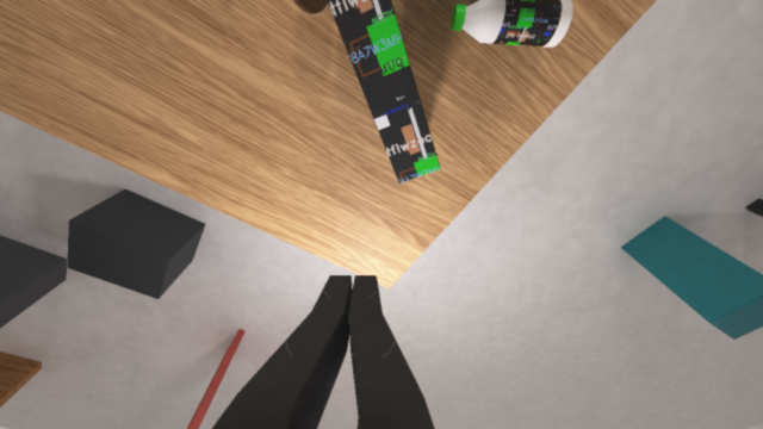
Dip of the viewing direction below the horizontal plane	58 deg
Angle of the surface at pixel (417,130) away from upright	90 deg
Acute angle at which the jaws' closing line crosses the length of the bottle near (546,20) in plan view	3 deg
